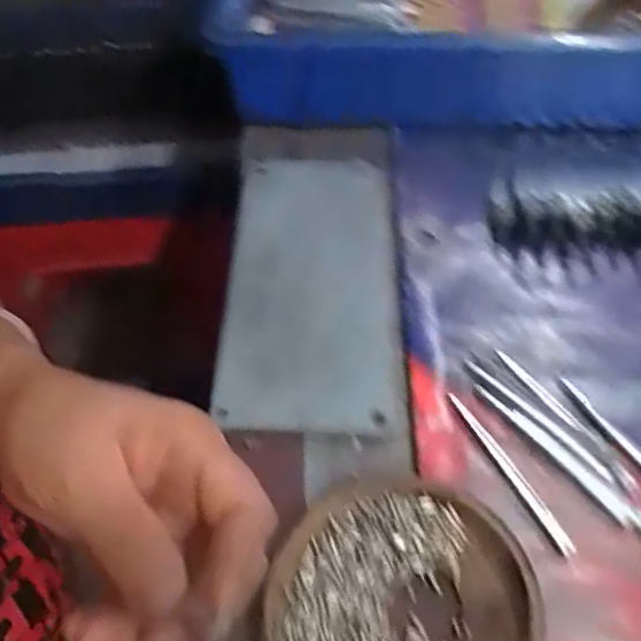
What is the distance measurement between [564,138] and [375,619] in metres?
0.338

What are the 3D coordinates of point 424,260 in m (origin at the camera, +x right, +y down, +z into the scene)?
(0.064, -0.037, 0.403)

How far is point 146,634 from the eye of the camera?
208 millimetres

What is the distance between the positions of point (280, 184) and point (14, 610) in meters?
0.285

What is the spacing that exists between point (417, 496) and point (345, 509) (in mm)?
34

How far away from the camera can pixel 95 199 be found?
2.091 feet

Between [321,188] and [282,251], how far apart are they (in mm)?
57

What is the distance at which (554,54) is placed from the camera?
15.97 inches

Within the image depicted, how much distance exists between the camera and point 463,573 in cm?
29.1

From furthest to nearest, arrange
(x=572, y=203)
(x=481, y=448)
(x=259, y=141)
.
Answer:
1. (x=259, y=141)
2. (x=572, y=203)
3. (x=481, y=448)

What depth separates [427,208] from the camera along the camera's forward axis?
424mm

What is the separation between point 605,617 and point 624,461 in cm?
7.6

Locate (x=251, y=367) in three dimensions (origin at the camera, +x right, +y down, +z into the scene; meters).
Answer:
(-0.037, 0.025, 0.352)

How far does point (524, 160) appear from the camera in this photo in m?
0.448

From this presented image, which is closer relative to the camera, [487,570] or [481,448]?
[487,570]

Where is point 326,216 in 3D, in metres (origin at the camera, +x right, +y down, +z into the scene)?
(0.004, -0.066, 0.414)

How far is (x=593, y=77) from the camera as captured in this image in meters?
0.420

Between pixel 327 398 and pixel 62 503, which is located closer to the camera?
pixel 62 503

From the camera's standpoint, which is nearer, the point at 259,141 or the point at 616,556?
the point at 616,556

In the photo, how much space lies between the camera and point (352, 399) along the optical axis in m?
0.344

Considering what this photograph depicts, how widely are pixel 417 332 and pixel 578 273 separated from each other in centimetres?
10.8

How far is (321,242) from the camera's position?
0.402 m

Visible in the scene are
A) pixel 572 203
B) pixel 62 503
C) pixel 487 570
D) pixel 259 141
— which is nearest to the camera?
pixel 62 503
